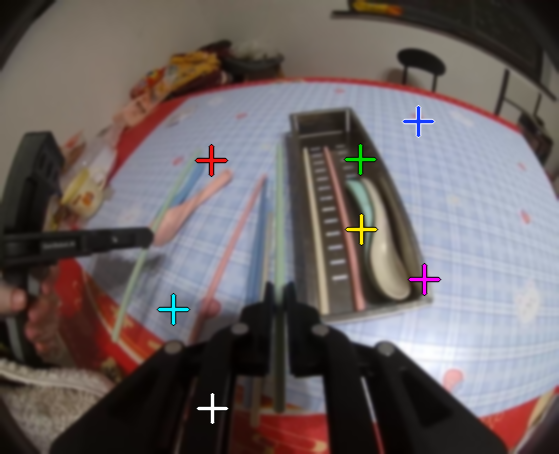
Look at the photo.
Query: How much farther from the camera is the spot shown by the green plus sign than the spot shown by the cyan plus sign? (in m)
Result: 0.053m.
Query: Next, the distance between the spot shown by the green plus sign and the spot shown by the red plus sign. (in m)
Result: 0.234m.
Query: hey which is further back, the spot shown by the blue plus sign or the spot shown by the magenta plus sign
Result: The spot shown by the blue plus sign.
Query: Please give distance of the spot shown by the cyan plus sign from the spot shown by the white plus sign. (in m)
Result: 0.200m.
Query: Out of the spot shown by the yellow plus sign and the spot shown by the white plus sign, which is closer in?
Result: The spot shown by the white plus sign.
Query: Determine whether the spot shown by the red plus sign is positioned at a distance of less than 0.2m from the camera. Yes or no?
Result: No.
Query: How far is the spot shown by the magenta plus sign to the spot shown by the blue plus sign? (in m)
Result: 0.326m.
